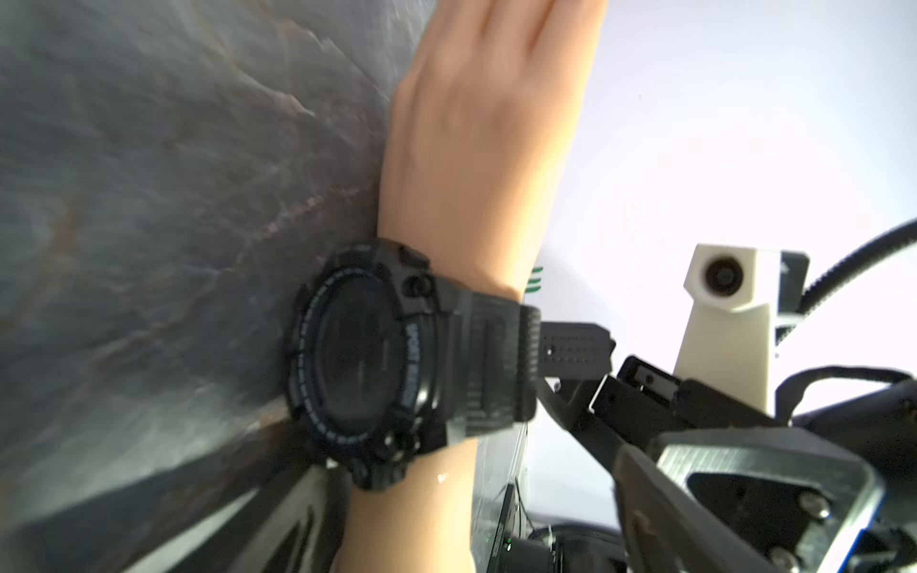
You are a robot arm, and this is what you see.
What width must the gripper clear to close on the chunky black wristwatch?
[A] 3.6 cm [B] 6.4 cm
B
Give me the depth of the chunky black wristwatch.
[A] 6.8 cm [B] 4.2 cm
A
